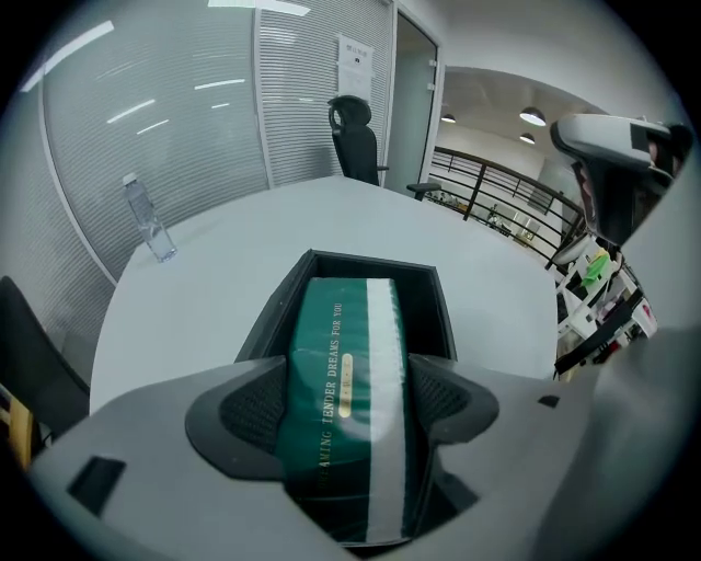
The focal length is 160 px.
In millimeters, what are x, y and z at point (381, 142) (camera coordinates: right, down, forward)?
(301, -1203, 1199)

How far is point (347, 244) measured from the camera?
325 millimetres

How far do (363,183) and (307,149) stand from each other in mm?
547

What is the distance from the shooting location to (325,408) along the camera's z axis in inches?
2.57

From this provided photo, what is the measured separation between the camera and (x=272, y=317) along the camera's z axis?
10.1 cm

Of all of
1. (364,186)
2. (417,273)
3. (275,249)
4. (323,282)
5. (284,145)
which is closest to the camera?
(323,282)

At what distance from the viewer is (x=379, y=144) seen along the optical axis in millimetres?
1196

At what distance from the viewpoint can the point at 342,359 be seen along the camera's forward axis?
0.266 ft

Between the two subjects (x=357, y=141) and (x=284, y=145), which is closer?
(x=357, y=141)

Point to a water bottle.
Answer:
(148, 220)

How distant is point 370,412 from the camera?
63 millimetres

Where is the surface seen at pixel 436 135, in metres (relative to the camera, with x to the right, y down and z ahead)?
(1.122, -1.822, 1.543)

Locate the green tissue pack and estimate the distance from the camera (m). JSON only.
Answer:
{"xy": [341, 330], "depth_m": 0.094}

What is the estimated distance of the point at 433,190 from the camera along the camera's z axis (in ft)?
2.75

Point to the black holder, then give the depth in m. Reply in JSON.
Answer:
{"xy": [372, 264], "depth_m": 0.146}

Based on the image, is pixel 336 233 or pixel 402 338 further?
pixel 336 233

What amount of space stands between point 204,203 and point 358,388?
1.07 m

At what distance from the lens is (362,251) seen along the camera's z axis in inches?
12.24

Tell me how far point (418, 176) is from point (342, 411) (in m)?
2.56

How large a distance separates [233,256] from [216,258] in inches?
1.77
